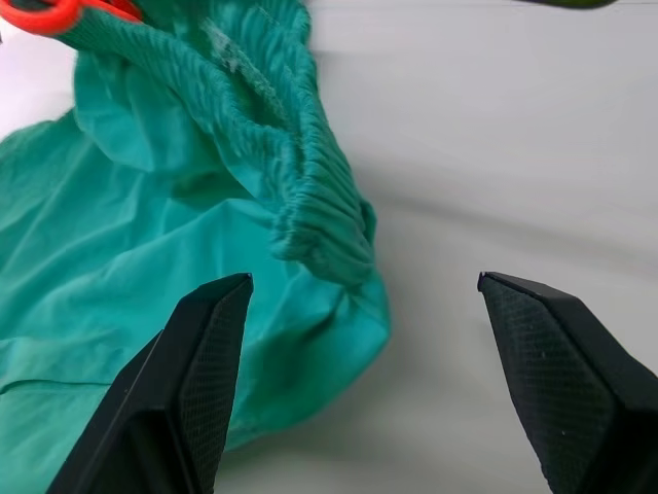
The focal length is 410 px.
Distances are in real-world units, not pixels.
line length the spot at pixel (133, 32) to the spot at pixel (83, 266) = 0.107 m
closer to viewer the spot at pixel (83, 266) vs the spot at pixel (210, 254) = the spot at pixel (210, 254)
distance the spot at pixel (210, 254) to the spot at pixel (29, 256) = 0.104 m
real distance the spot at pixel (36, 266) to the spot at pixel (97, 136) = 0.070 m
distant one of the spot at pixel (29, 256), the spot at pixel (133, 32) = the spot at pixel (29, 256)
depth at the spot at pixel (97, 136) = 0.183 m
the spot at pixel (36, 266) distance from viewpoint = 0.192 m
